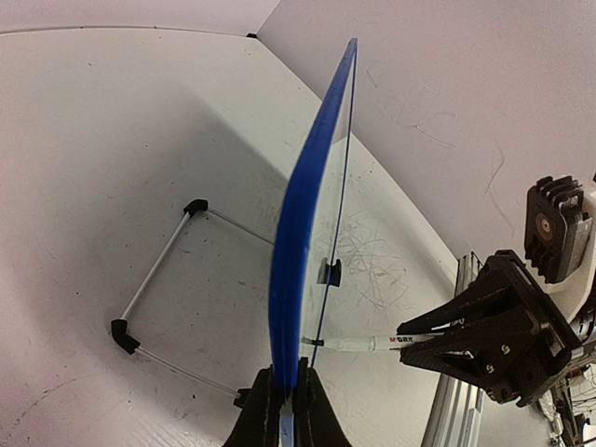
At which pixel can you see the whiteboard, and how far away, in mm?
(302, 234), 57 mm

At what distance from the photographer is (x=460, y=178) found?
0.611m

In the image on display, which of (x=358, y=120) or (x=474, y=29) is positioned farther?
(x=358, y=120)

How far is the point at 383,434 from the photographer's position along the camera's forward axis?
0.264 metres

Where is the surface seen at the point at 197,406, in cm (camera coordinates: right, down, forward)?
(-6.5, 13.4, 19.1)

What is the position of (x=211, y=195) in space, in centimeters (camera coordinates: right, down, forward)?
(-8.0, -2.3, 31.9)

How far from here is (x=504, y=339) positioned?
144 mm

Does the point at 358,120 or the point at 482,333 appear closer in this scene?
the point at 482,333

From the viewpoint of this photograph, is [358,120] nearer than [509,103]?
No

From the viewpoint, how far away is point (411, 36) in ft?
1.831

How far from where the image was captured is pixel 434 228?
26.29 inches

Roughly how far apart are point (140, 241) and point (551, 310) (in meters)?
0.304

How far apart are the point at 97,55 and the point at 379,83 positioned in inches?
21.55

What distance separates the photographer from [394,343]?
0.167 metres

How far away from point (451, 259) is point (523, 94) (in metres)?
0.383

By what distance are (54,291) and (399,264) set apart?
0.444m

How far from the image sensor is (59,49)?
292mm

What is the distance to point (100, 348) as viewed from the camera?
174mm

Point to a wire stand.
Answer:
(153,271)
